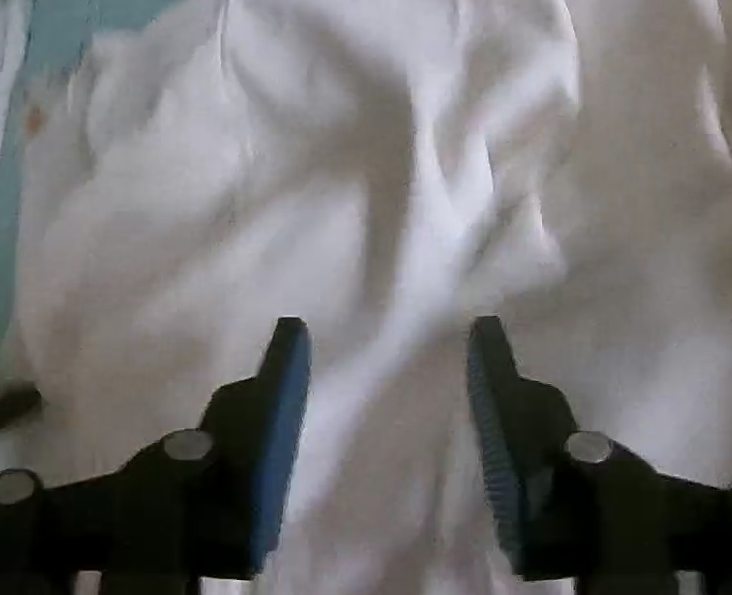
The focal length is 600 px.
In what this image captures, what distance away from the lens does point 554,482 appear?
0.080 meters

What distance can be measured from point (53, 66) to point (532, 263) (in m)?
0.485

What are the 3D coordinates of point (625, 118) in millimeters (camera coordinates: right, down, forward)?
(77, -50, 158)

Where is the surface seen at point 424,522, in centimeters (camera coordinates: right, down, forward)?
(1.6, 6.7, 16.8)

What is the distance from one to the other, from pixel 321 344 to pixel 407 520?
67 mm

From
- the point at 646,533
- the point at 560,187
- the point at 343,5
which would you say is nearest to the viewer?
the point at 646,533

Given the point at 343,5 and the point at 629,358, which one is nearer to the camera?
the point at 629,358

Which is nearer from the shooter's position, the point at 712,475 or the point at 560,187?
the point at 712,475

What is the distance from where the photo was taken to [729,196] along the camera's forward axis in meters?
0.125

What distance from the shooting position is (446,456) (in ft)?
0.563

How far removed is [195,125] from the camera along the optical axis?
0.797 ft

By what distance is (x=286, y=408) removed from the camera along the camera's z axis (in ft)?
0.335

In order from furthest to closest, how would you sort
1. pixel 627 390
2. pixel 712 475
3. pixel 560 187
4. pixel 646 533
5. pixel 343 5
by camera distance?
pixel 343 5
pixel 560 187
pixel 627 390
pixel 712 475
pixel 646 533

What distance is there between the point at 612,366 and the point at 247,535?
10.4 cm

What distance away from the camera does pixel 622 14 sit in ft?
0.543

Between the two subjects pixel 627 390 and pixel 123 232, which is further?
pixel 123 232

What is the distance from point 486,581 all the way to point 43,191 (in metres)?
0.381

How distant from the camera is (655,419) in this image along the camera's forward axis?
12.8 cm

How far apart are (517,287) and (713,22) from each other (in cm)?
10.2

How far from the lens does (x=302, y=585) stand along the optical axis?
0.192m

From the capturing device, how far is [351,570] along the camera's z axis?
0.181 m

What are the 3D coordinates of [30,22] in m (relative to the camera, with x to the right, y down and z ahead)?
(-0.376, -0.282, 0.528)

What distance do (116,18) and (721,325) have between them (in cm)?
47.0
